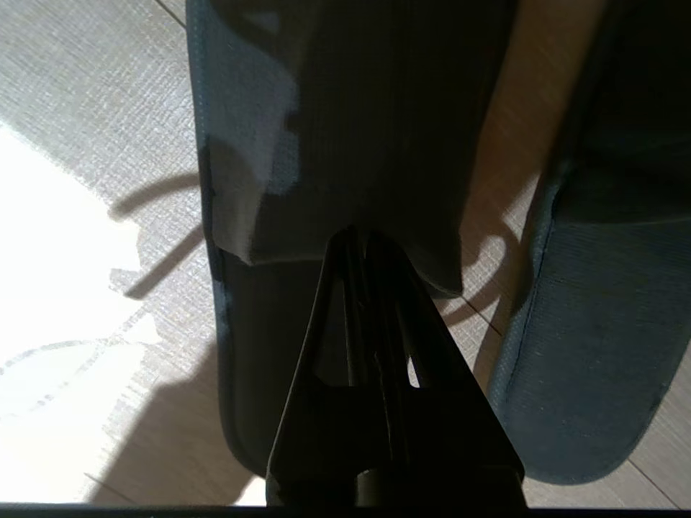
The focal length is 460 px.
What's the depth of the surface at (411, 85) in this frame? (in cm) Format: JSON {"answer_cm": 15.4}
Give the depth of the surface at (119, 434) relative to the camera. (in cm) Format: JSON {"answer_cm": 21.2}
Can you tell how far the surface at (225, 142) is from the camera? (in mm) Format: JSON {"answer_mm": 161}
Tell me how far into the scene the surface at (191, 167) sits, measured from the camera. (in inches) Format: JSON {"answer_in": 6.7}
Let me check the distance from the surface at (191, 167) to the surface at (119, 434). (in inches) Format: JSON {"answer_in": 5.3}
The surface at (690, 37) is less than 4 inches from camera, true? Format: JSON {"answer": false}
